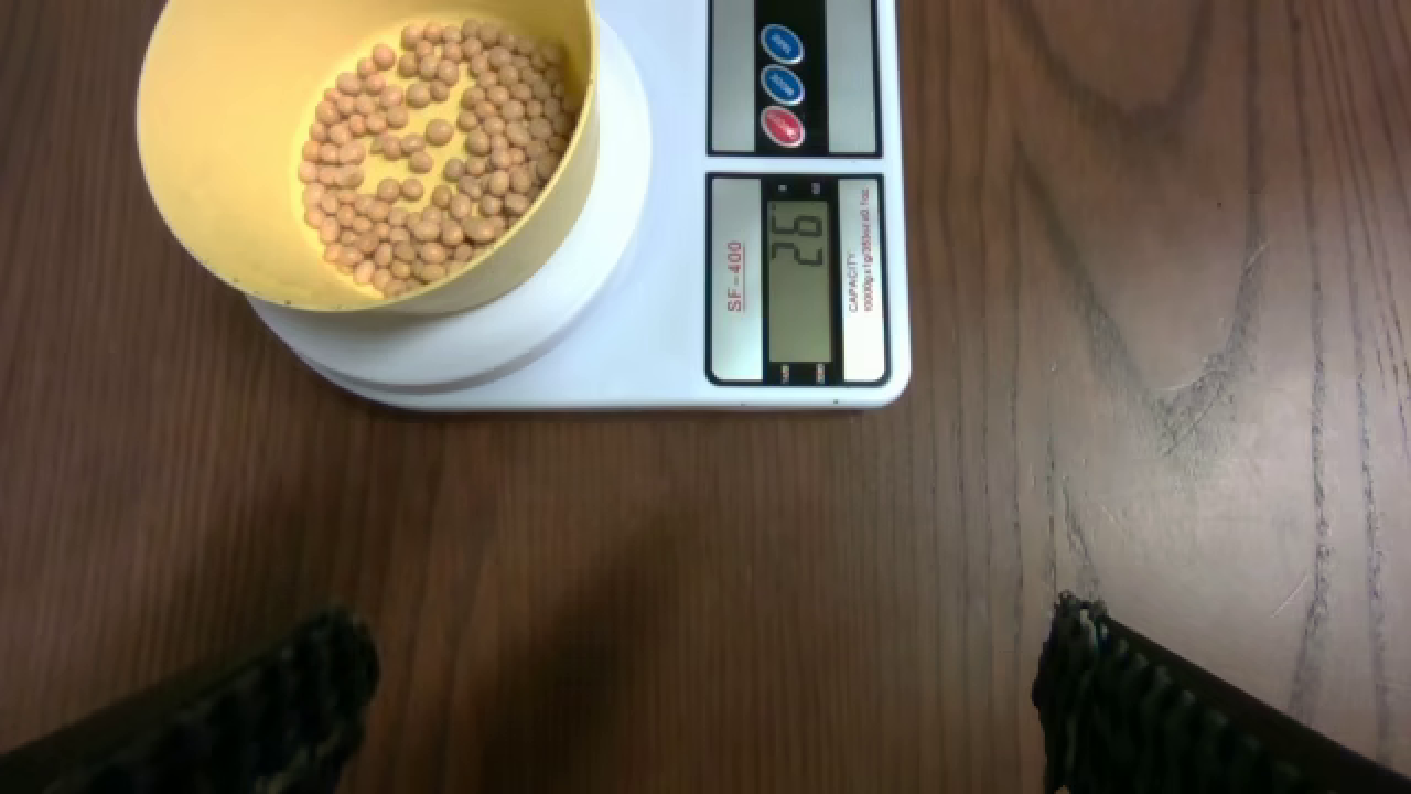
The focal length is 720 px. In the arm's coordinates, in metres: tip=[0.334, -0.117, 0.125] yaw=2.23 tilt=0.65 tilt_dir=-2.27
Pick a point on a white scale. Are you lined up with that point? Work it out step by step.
White scale: pixel (713, 298)
Going straight down, the gripper lands at: (770, 581)
Gap right in the picture ≈ -0.016 m
Gap up in the picture ≈ 0.084 m
Picture right, in the arm's axes = (cos(yaw), sin(yaw)) = (cos(2.23), sin(2.23)) = (-0.612, 0.790)
Picture up, in the arm's axes = (-sin(yaw), cos(yaw)) = (-0.790, -0.612)
Move = gap right · picture right + gap up · picture up = -0.016 · (-0.612, 0.790) + 0.084 · (-0.790, -0.612) = (-0.057, -0.064) m
New position = tip + move = (0.334, -0.117) + (-0.057, -0.064) = (0.277, -0.181) m
Length of the move = √((-0.057)² + (-0.064)²) = 0.086 m
Lined up (within 0.02 m)? 0.086 ≥ 0.02, so no
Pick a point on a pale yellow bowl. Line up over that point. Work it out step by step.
Pale yellow bowl: pixel (248, 56)
Going straight down, the gripper lands at: (770, 581)
Gap right in the picture ≈ -0.141 m
Gap up in the picture ≈ 0.145 m
Picture right, in the arm's axes = (cos(yaw), sin(yaw)) = (cos(2.23), sin(2.23)) = (-0.612, 0.790)
Picture up, in the arm's axes = (-sin(yaw), cos(yaw)) = (-0.790, -0.612)
Move = gap right · picture right + gap up · picture up = -0.141 · (-0.612, 0.790) + 0.145 · (-0.790, -0.612) = (-0.028, -0.200) m
New position = tip + move = (0.334, -0.117) + (-0.028, -0.200) = (0.306, -0.317) m
Length of the move = √((-0.028)² + (-0.200)²) = 0.202 m
Lined up already (within 0.02 m)? 0.202 ≥ 0.02, so no
